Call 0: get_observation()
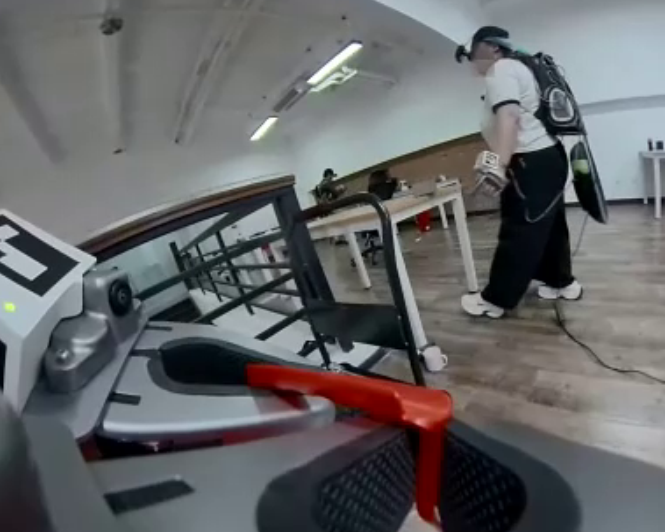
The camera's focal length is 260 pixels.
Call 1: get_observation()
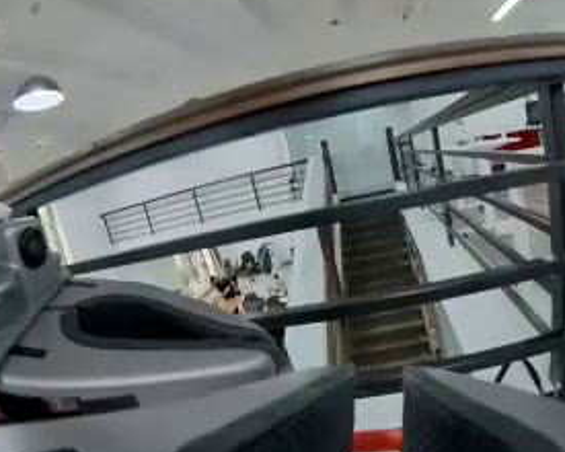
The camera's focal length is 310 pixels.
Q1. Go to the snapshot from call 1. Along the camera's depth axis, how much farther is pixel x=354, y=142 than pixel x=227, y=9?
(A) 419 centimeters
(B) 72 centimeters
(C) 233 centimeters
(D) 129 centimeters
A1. C

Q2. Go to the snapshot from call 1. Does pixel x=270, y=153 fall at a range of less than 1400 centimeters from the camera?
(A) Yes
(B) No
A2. A

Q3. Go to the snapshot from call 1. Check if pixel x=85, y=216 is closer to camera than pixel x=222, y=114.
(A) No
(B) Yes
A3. A

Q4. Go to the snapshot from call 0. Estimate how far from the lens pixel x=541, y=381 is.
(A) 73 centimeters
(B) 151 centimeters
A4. A

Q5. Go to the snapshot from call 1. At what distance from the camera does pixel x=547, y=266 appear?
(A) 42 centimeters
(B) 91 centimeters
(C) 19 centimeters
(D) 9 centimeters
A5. A

